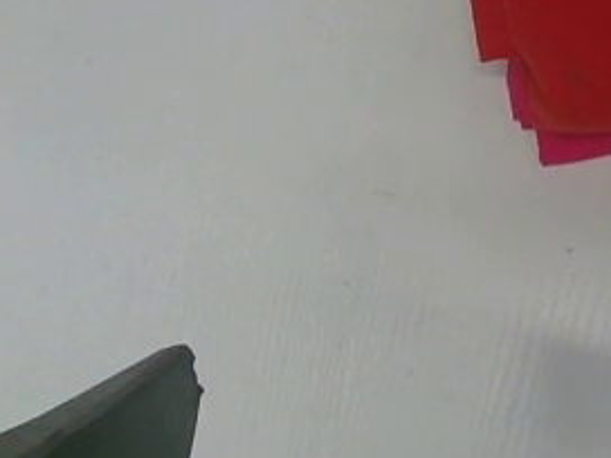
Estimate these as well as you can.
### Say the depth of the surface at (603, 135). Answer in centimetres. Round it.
Looks like 35cm.

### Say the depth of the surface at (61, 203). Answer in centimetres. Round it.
Looks like 45cm.

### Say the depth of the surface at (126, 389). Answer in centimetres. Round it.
Looks like 13cm.

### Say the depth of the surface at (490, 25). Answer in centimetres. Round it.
Looks like 34cm.

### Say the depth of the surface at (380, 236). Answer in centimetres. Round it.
Looks like 38cm.

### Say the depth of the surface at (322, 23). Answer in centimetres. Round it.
Looks like 41cm.

